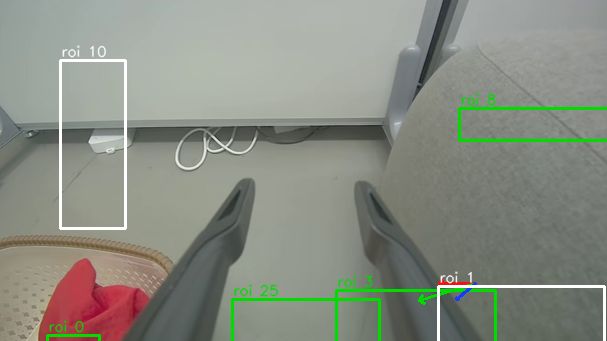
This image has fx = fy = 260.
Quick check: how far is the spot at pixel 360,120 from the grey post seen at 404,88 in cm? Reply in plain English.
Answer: A straight line from the spot at pixel 360,120 to the grey post seen at 404,88 would be 11.8 centimeters long.
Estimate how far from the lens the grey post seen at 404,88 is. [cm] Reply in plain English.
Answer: The grey post seen at 404,88 lies at roughly 53.6 centimeters from the camera.
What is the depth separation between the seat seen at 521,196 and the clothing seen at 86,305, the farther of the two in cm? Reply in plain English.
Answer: How much farther the clothing seen at 86,305 is than the seat seen at 521,196 from the camera: 9.0 centimeters.
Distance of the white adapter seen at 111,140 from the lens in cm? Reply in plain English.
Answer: The white adapter seen at 111,140 is at a depth of 63.2 centimeters.
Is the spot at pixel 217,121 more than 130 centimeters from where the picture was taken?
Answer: no
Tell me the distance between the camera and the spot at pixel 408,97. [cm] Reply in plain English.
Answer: Looking through the camera, the spot at pixel 408,97 is about 54.8 centimeters away.
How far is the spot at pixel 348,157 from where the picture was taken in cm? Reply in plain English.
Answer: The spot at pixel 348,157 sits 62.1 centimeters from the camera.
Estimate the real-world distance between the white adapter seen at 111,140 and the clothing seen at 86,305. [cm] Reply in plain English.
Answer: Taking depth into account, the white adapter seen at 111,140 and the clothing seen at 86,305 are 53.8 centimeters apart.
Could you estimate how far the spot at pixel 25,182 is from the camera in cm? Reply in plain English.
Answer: From where the picture was taken, the spot at pixel 25,182 is about 56.9 centimeters away.
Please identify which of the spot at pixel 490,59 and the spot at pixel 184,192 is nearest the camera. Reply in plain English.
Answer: Of the spot at pixel 490,59 and the spot at pixel 184,192, the shallower in depth is the spot at pixel 490,59.
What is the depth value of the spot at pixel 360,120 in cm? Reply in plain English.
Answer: The spot at pixel 360,120 appears at a camera distance of 60.0 centimeters.
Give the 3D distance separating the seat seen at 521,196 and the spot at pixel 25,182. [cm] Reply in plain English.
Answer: The straight-line distance between the seat seen at 521,196 and the spot at pixel 25,182 is 88.9 centimeters.
